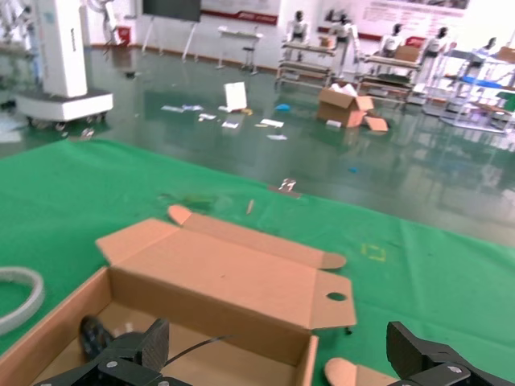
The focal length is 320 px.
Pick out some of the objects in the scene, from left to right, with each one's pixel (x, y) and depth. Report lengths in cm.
1. white tape roll: [16, 318], 32.0 cm
2. white mobile robot base: [93, 106], 272.3 cm
3. open cardboard box: [209, 277], 37.8 cm
4. white table: [254, 38], 652.8 cm
5. humanoid robot: [298, 30], 622.7 cm
6. metal cart: [302, 72], 630.4 cm
7. humanoid robot: [344, 30], 599.7 cm
8. open cardboard box: [350, 111], 387.6 cm
9. humanoid robot: [389, 43], 596.9 cm
10. metal cart: [405, 89], 595.0 cm
11. humanoid robot: [433, 48], 587.1 cm
12. blue plastic object: [469, 80], 545.3 cm

